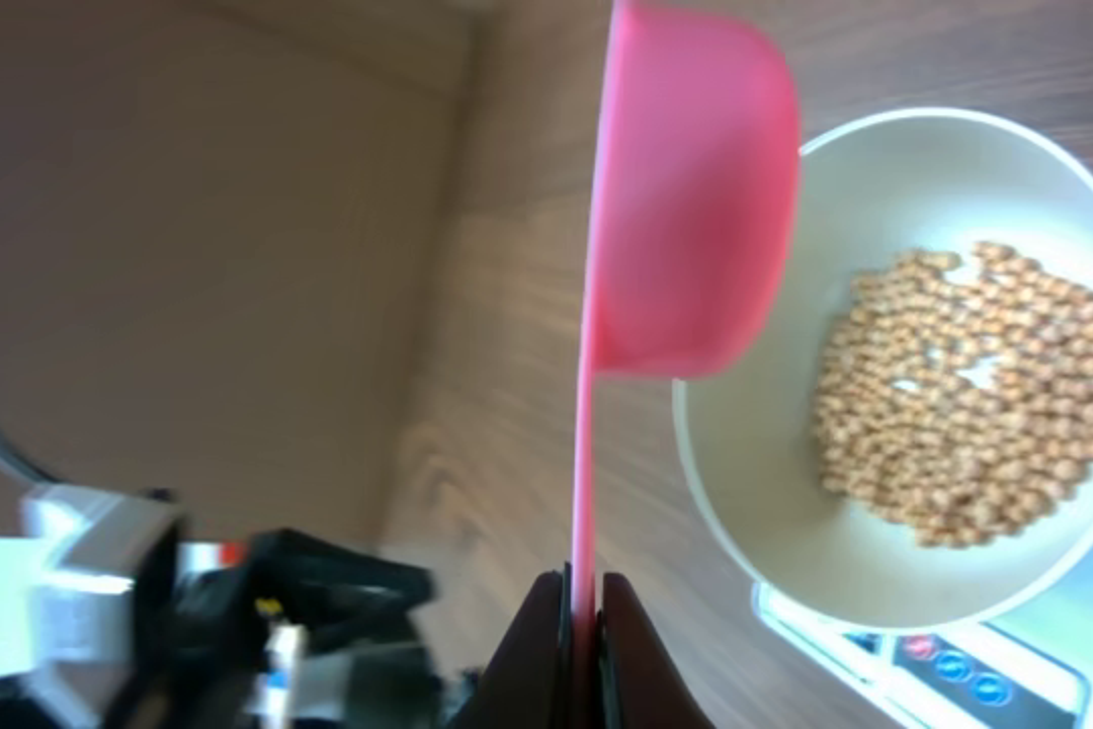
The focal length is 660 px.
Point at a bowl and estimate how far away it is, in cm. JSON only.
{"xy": [926, 179], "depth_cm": 22.8}
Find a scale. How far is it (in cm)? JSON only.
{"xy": [1033, 669], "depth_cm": 23.0}
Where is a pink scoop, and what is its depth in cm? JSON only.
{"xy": [697, 152], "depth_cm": 9.6}
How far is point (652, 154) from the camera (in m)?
0.094
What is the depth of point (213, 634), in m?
0.253
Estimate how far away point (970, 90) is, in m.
0.296
